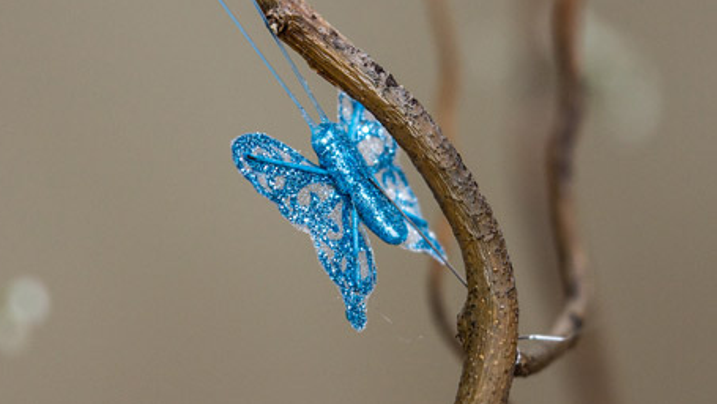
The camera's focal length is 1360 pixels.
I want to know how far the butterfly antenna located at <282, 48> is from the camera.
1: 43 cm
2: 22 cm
2: 22 cm

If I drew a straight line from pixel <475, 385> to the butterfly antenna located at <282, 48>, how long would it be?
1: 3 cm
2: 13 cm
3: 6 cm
3: 6 cm

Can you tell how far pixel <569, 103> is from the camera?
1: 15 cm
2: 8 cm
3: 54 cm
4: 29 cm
4: 29 cm

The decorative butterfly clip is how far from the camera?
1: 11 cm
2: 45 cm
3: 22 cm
3: 22 cm

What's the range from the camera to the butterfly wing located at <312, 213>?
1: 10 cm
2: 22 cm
2: 22 cm

